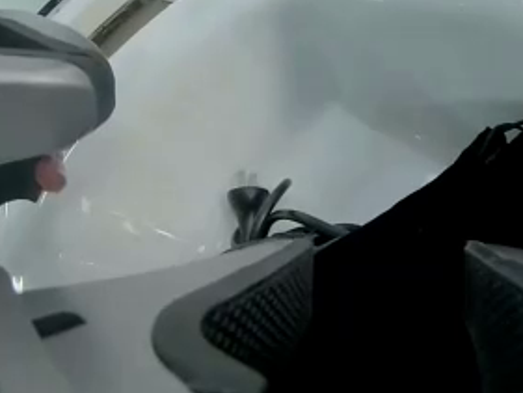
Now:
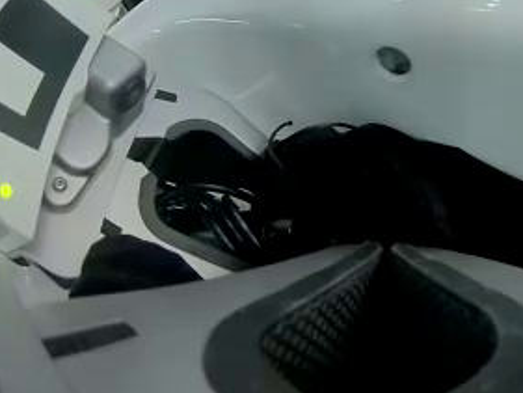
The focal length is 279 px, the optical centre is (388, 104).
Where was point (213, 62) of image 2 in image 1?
[367, 46]
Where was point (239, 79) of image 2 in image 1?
[406, 74]
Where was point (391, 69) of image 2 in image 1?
out of view
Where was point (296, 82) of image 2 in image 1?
[510, 98]
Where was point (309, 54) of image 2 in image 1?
out of view
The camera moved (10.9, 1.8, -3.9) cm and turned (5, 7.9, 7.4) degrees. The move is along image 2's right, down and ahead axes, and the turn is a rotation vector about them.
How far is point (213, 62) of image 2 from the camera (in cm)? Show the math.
Same point in image 1: (367, 46)
Lens distortion: too large to triangulate
Depth by eye: about 21.7 cm
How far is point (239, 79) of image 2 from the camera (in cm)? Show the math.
Same point in image 1: (406, 74)
Lens distortion: too large to triangulate
Depth by eye: about 21.5 cm
